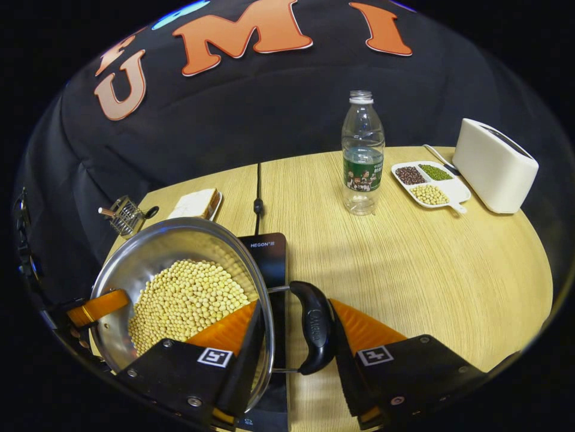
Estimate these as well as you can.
> how far apart point (272,252) and point (275,177)
In centimeters, please. Leave out the unit.
26.6
> Point (148,273) and point (436,223): which of them is farther from the lens?
point (436,223)
> What's the distance to point (275,177) from the camera position (centimeters)? Leave out the unit.
44.8
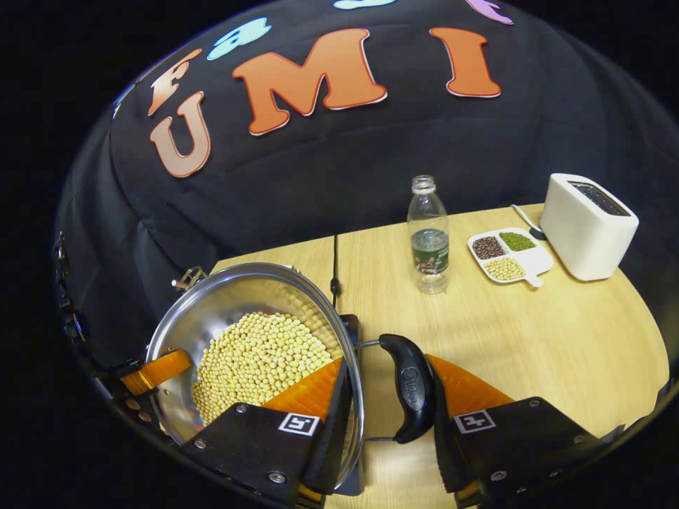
> how far apart point (519,372) and point (448,124)
In centimeters, please. Leave out the unit.
62.3
> Point (453,398) and point (519,372): which of them is farther from the lens?
point (519,372)
> What's the distance to point (448,124) from the camera position (centimeters)? Leave out the unit.
43.9
